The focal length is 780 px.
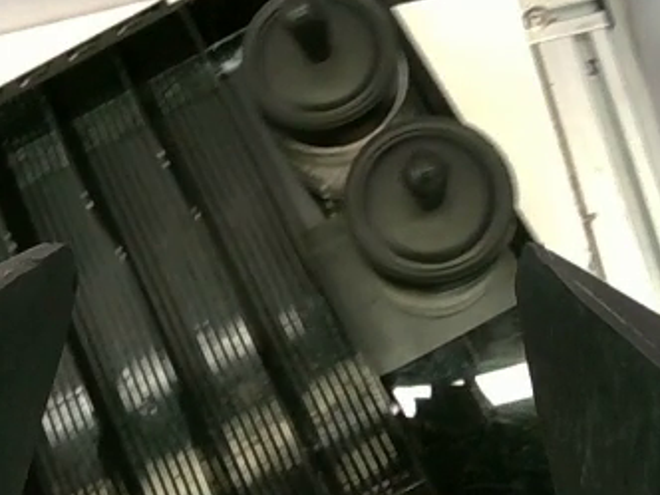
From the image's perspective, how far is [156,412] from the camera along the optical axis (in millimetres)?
375

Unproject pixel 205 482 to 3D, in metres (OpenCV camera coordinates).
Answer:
(-0.057, 0.107, 0.368)

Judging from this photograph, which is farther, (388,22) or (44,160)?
(44,160)

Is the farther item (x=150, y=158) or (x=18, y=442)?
(x=150, y=158)

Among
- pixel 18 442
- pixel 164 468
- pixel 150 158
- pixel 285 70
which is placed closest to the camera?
pixel 18 442

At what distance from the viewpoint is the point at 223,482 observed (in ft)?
1.205

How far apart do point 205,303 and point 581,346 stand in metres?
0.283

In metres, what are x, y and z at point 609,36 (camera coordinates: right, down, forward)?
(0.153, -0.116, 0.419)

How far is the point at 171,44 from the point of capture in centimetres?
38.7

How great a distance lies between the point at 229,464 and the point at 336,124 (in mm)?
173

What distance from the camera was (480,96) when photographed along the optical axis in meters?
0.399

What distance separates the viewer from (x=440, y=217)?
274mm

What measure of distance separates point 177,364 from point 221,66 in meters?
0.153

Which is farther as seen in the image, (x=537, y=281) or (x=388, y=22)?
(x=388, y=22)

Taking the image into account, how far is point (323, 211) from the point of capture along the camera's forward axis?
38.9cm

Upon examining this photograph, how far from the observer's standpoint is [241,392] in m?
0.374

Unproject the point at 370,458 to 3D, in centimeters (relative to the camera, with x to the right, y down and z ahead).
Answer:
(1.8, 9.5, 36.2)

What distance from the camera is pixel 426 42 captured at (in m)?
0.408

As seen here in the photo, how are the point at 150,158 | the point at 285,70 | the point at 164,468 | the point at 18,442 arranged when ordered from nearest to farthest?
the point at 18,442 → the point at 285,70 → the point at 164,468 → the point at 150,158

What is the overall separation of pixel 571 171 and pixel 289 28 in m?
0.193

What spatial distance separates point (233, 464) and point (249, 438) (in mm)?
14

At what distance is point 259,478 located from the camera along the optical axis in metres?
0.366

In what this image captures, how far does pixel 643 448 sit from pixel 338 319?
28.4 centimetres
